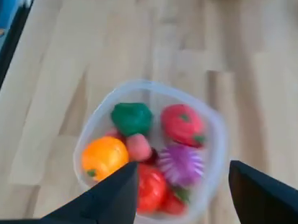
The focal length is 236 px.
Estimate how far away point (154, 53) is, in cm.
38.2
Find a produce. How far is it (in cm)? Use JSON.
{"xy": [146, 155], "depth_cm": 27.8}
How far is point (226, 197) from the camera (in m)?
0.305
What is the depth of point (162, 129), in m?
0.330
